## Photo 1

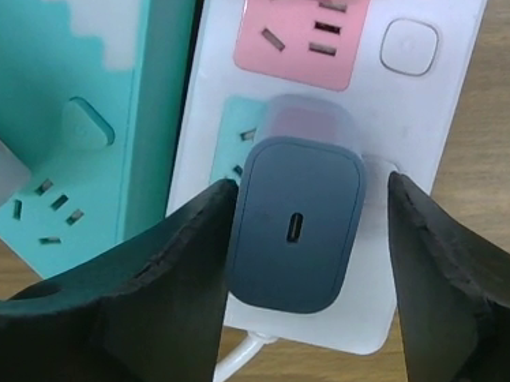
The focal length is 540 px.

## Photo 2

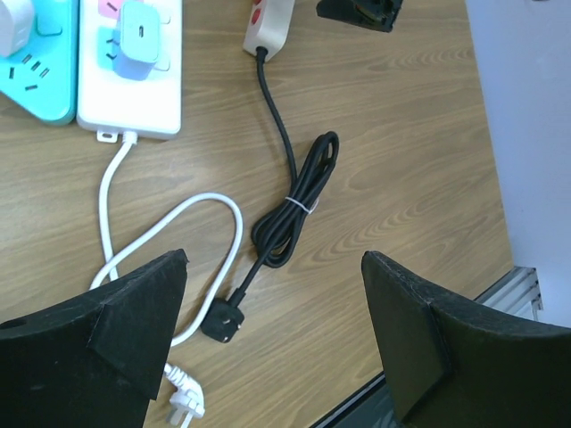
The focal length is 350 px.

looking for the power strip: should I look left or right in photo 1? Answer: Right.
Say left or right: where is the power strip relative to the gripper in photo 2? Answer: Left.
